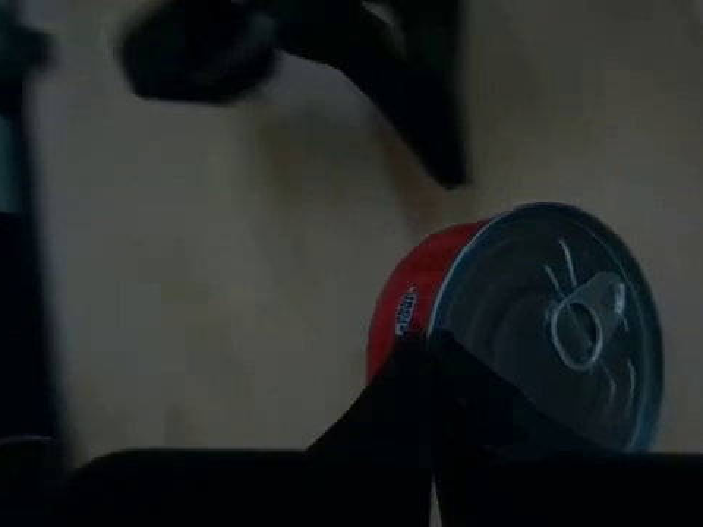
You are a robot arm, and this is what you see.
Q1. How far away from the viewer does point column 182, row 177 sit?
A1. 9.8 in

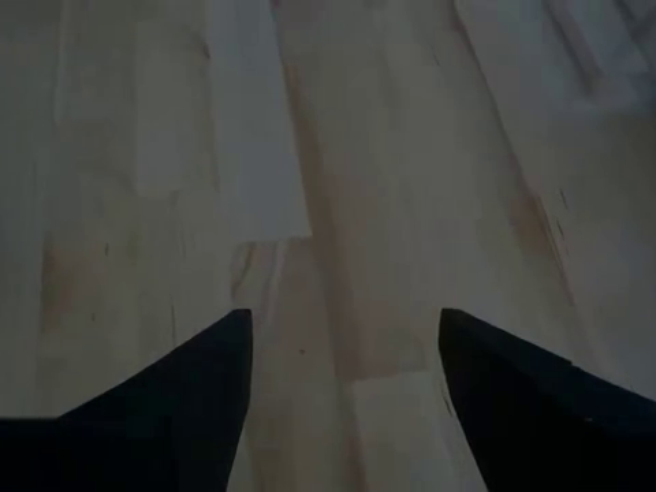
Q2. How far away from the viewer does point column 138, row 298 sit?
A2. 8.4 in

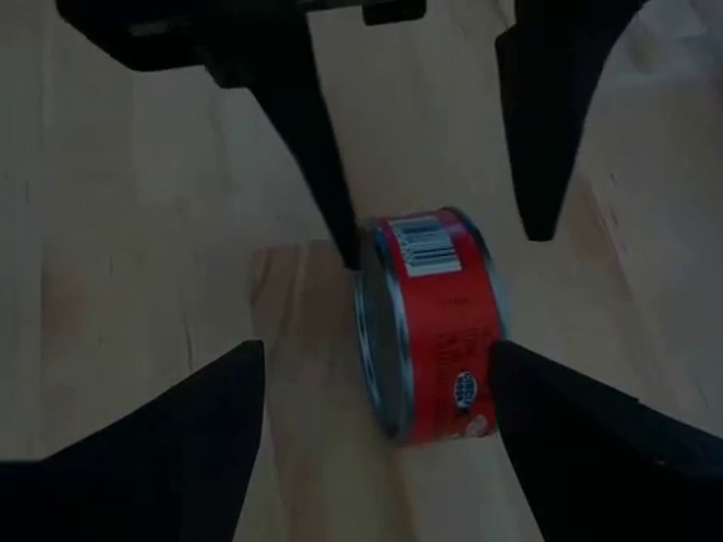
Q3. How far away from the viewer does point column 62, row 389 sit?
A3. 7.7 in

